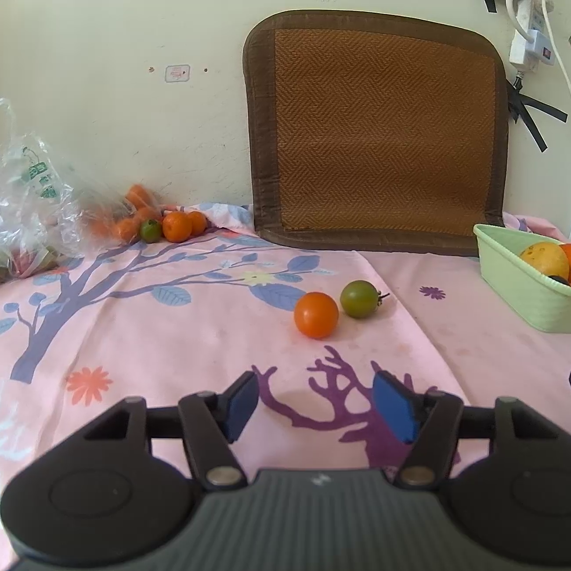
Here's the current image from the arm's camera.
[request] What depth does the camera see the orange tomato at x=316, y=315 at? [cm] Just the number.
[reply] 21.2
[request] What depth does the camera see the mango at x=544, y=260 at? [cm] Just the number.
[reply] 26.5
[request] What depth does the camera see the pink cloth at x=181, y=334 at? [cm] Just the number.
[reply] 20.8
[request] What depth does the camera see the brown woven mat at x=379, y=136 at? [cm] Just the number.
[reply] 39.4
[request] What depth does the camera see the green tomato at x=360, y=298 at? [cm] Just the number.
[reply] 23.6
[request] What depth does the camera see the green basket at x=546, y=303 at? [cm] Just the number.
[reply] 23.4
